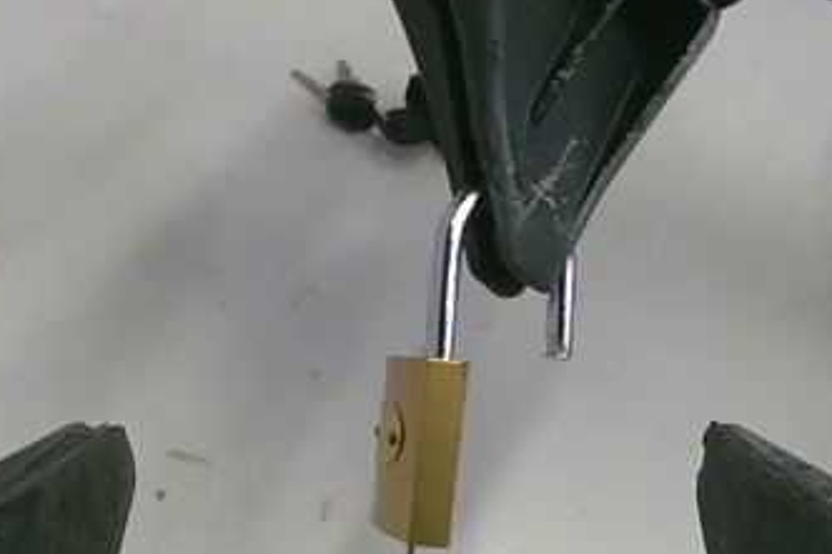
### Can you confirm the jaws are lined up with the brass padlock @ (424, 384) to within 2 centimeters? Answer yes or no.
no

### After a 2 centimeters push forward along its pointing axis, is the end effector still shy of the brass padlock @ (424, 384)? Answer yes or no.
yes

